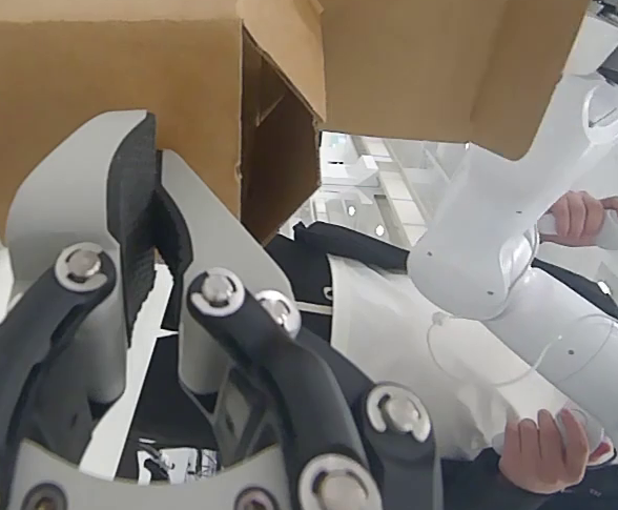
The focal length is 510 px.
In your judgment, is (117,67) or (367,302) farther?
(367,302)

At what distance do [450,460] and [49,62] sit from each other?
0.815 m

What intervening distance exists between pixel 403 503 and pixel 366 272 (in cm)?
82.5

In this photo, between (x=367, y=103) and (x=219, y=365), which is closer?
(x=219, y=365)

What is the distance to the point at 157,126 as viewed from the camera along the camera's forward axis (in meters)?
0.117

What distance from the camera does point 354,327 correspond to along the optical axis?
83.8 centimetres

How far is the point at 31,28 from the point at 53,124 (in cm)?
2.6

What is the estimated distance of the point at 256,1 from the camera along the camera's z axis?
115 mm

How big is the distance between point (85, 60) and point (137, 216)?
4.1 cm

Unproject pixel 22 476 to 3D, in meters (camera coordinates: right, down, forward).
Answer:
(-0.034, 0.028, 0.059)

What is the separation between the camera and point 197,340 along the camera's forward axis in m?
0.084

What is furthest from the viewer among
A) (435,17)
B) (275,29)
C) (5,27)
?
(435,17)

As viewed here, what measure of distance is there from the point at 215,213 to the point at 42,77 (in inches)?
2.17

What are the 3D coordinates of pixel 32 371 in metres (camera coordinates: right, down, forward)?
(-0.036, 0.017, 0.064)

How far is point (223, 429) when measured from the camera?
0.090 m

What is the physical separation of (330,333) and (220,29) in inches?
29.94

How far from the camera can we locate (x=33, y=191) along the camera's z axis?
0.255 ft

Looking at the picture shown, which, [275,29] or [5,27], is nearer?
[5,27]

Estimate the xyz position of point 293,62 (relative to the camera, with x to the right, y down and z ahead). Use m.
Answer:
(-0.002, -0.048, 0.126)

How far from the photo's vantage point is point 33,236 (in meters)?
0.078

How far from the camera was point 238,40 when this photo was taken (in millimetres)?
103

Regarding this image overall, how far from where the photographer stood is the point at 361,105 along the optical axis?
0.201 meters

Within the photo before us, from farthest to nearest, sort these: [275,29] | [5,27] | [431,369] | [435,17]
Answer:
[431,369] → [435,17] → [275,29] → [5,27]
